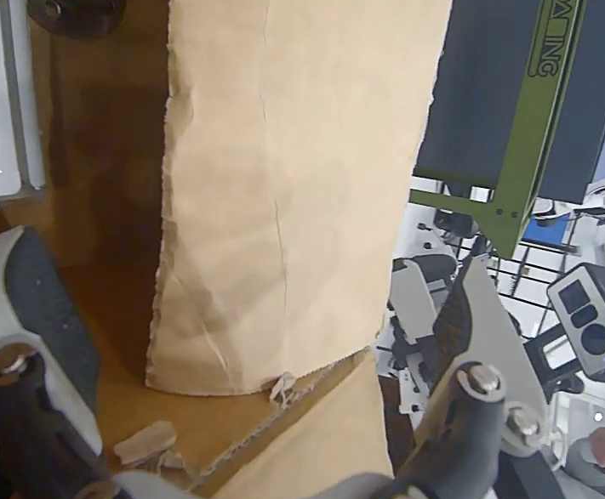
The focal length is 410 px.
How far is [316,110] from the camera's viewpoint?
0.133 metres

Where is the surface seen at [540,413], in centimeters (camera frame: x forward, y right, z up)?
(8.6, 4.8, -3.3)

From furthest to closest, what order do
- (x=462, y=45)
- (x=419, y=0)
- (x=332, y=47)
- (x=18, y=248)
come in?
(x=462, y=45) → (x=419, y=0) → (x=332, y=47) → (x=18, y=248)

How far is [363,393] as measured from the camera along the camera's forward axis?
7.15 inches

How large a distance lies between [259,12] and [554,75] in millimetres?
744

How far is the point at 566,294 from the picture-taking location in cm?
27.3

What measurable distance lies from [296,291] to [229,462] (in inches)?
2.36

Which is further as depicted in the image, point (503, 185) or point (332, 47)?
point (503, 185)

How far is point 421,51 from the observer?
16.0 cm

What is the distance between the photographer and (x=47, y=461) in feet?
0.197

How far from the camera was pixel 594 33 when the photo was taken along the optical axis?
43.11 inches

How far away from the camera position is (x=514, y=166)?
0.744m

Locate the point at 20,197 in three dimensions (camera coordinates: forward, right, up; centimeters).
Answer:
(14.1, -10.6, 2.0)

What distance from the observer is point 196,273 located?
12.1cm

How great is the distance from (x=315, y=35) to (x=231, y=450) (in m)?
0.129

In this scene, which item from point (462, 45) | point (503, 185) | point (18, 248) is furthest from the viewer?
point (462, 45)

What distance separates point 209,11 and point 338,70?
1.90 inches

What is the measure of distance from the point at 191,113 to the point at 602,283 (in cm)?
26.2

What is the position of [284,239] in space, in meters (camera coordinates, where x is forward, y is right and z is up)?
(0.137, -0.006, 0.003)

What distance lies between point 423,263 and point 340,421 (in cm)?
10.9

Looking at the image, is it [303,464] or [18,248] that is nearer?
[18,248]

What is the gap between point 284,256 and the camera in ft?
0.457

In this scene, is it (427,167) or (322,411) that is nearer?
(322,411)
